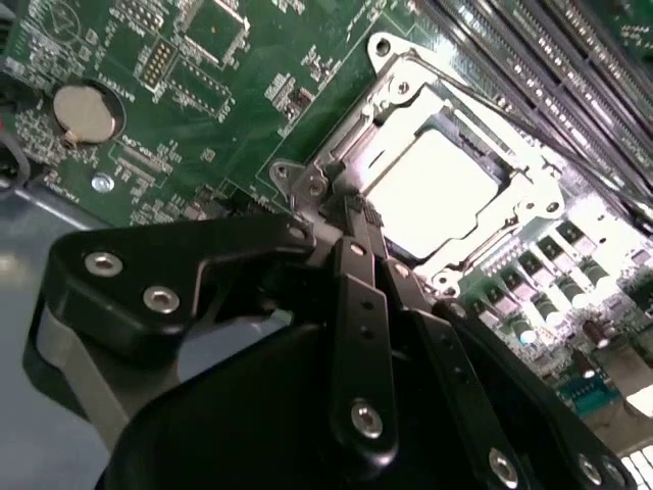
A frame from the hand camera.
Operator: whats closer to the camera the surface at (568, 453) or the surface at (132, 84)
Robot: The surface at (568, 453)
Operator: The surface at (512, 385) vs the surface at (300, 136), which is nearer the lens?
Robot: The surface at (512, 385)
Operator: Is the surface at (64, 369) more distant from the camera than 13 centimetres? Reply YES or NO.
Robot: NO
Operator: The surface at (315, 106): less than 30 centimetres from camera? Reply YES or NO.
Robot: YES
Operator: distance the surface at (568, 453) and the surface at (315, 106)
Report lengths in centimetres. Round it. Say it as you would aloud.
Robot: Twelve centimetres
Operator: How far away does the surface at (67, 340) sit from the point where this was shot in centimetres? Round it. Say it as you would aloud.
Robot: Seven centimetres
Operator: Taking depth into account, what's the distance between the surface at (132, 84) and the surface at (64, 369) in centimetres? Round it. Say it as you would aloud.
Robot: Ten centimetres
